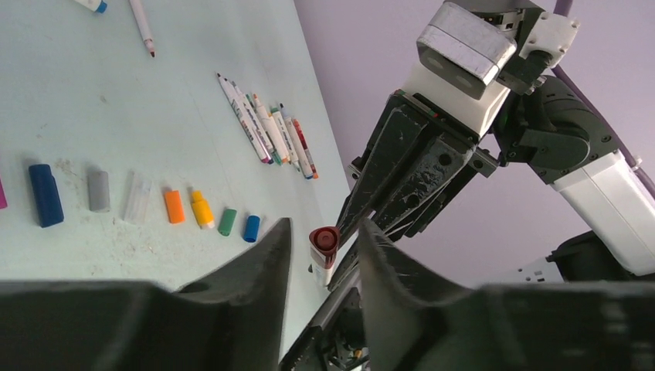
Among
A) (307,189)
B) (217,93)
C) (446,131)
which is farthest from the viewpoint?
(307,189)

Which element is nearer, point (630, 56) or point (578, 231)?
point (630, 56)

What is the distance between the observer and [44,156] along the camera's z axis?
22.7cm

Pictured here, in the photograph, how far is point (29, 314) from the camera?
33 millimetres

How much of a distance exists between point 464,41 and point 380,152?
78 mm

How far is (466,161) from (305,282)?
37.6 cm

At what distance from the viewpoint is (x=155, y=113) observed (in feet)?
1.063

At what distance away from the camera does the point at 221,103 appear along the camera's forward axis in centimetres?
42.4

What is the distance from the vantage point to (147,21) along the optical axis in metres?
0.342

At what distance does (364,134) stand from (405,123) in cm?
63.2

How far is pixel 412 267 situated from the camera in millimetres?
90

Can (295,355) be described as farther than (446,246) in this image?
No

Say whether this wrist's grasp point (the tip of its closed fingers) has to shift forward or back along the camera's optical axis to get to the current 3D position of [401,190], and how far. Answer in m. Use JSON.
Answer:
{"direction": "forward", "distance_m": 0.059}

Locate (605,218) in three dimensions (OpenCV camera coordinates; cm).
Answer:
(25.7, 3.0, 30.6)

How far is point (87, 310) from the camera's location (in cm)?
3.3

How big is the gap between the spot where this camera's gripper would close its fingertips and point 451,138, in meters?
0.097

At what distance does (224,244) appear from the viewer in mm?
366

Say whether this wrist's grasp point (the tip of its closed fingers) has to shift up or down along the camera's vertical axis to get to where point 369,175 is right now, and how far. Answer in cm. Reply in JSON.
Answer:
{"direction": "up", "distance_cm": 2.4}

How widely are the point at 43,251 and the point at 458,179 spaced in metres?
0.276

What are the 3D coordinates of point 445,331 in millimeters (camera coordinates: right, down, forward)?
(16, 20, 45)

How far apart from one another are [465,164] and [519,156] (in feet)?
0.337

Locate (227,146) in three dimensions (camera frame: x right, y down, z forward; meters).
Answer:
(-0.128, -0.050, 0.414)

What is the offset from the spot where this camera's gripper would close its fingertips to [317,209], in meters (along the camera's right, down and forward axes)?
(-0.020, 0.024, 0.462)

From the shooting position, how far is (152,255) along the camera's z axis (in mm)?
284

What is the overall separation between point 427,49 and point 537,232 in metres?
0.726

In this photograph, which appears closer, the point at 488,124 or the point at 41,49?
the point at 488,124

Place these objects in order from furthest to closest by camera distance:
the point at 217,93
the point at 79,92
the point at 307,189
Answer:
the point at 307,189 → the point at 217,93 → the point at 79,92
